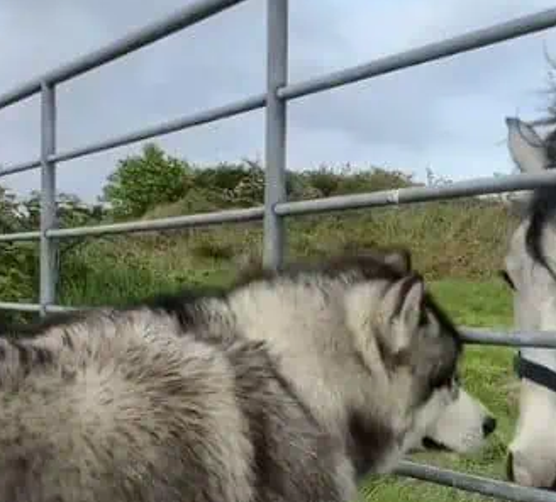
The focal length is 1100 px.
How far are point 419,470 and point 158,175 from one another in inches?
195

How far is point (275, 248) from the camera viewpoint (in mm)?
3780

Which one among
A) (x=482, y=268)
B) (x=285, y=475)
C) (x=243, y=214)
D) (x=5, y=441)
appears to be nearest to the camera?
(x=5, y=441)

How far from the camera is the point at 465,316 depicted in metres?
6.03

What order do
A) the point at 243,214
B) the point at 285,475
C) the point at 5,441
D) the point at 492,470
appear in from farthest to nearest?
the point at 492,470, the point at 243,214, the point at 285,475, the point at 5,441

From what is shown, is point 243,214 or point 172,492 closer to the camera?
point 172,492

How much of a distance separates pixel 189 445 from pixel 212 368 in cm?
28

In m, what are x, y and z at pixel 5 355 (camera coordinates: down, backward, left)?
(0.22, -2.34, 0.58)

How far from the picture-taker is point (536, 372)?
3.71 m

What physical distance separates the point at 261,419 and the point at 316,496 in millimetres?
244

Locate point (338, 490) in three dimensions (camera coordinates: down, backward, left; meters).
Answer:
(0.63, -2.85, -0.16)

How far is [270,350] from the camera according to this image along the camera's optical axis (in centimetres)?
290

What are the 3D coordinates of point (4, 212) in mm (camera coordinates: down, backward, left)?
(-276, -8204, 2025)

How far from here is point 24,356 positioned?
236 centimetres

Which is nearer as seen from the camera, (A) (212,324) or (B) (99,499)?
(B) (99,499)

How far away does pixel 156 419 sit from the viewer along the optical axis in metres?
2.37

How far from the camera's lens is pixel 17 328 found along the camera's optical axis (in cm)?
265

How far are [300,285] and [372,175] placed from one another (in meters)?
4.22

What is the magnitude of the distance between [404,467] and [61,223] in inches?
194

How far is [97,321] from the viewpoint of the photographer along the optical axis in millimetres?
2700

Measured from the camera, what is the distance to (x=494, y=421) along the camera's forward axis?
355 cm

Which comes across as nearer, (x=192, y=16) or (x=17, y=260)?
(x=192, y=16)

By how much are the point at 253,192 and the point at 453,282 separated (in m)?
1.56
